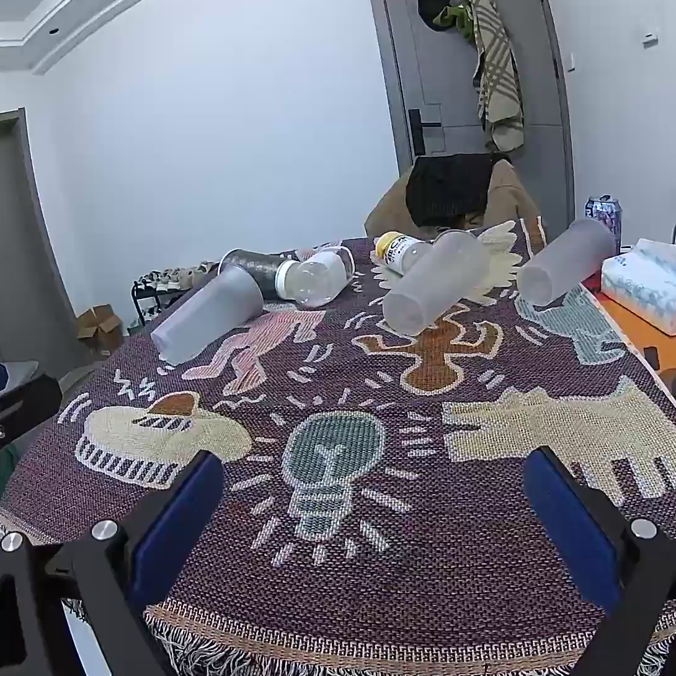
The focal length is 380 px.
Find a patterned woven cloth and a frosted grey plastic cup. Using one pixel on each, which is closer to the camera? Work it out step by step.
Patterned woven cloth: pixel (377, 569), depth ~ 18.9 cm
Frosted grey plastic cup: pixel (456, 263), depth ~ 45.1 cm
Comparison: 18.9 < 45.1
Closer: patterned woven cloth
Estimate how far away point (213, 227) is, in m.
1.967
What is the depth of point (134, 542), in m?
0.063
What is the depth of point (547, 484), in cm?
9.6
